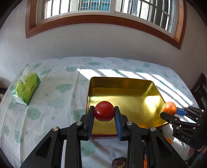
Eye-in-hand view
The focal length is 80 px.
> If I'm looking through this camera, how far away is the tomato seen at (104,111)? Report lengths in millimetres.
102 mm
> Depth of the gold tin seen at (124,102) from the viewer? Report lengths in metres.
0.250 m
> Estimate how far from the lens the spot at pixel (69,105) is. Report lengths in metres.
0.222 m
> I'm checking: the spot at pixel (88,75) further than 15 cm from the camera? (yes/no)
yes
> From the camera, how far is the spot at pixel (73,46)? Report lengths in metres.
0.512 m
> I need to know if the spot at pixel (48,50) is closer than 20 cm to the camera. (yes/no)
no
